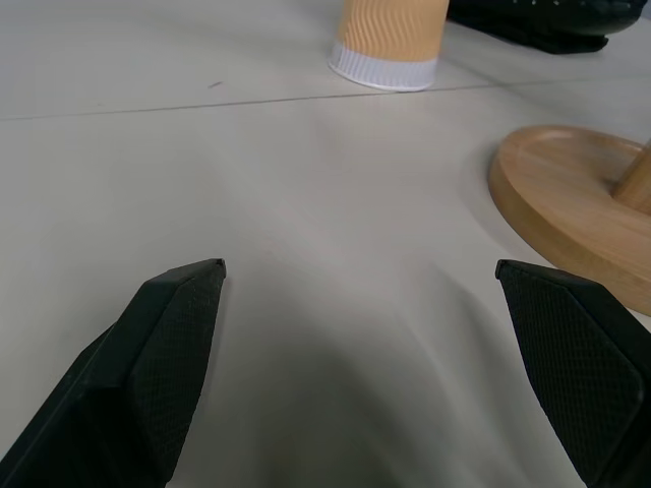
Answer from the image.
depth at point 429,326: 123 mm
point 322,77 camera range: 253 mm
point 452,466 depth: 94 mm
